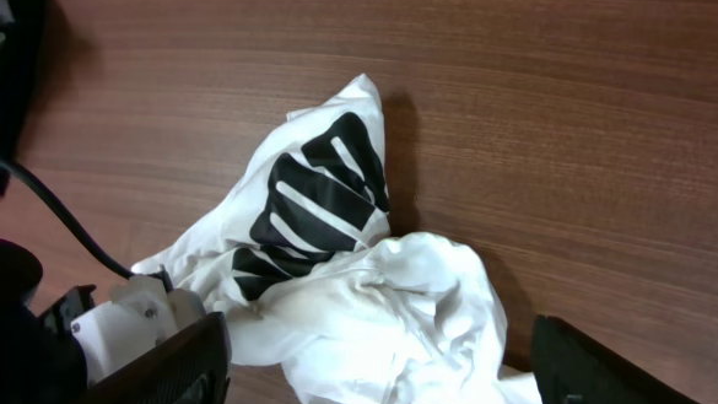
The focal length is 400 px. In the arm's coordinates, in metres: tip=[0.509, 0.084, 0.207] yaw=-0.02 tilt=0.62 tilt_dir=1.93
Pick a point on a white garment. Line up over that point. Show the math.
White garment: at (374, 316)
Where the gripper would land: (459, 273)
Error right in the picture ≈ -0.055 m
Error up in the picture ≈ -0.029 m
Picture right, in the arm's axes = (cos(yaw), sin(yaw)) = (cos(-0.02), sin(-0.02)) = (1.000, -0.020)
Picture up, in the arm's axes = (-sin(yaw), cos(yaw)) = (0.020, 1.000)
Move = error right × picture right + error up × picture up = -0.055 × (1.000, -0.020) + (-0.029) × (0.020, 1.000) = (-0.056, -0.028) m
Goal = tip + move = (0.509, 0.084) + (-0.056, -0.028) = (0.453, 0.056) m
Distance to move = √((-0.056)² + (-0.028)²) = 0.063 m
Already lined up (within 0.02 m)? 0.063 ≥ 0.02, so no
